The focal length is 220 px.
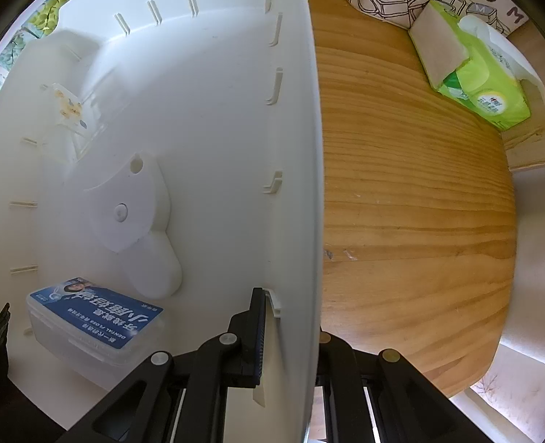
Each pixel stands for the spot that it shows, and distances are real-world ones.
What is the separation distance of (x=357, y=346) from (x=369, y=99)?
12.15 inches

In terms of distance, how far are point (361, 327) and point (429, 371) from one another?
17.9 cm

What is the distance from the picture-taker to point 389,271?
233mm

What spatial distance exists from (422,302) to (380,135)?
0.218m

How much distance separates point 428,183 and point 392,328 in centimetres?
19.1

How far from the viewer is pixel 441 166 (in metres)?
0.243

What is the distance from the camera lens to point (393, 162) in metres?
0.239

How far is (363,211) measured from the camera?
0.235 meters

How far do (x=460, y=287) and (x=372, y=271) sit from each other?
16.8 cm

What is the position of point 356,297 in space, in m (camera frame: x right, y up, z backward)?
(0.093, -0.084, -0.230)

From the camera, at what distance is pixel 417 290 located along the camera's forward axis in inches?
9.19

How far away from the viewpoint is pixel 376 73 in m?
0.245

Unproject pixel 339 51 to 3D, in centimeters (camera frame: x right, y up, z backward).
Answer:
(9.4, 24.4, -24.4)

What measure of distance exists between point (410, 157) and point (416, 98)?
0.353 ft

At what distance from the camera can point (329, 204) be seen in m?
0.234

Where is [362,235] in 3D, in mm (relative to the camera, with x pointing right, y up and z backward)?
(98, -14, -233)

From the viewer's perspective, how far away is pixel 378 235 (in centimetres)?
23.4

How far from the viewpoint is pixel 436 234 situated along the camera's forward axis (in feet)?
0.780
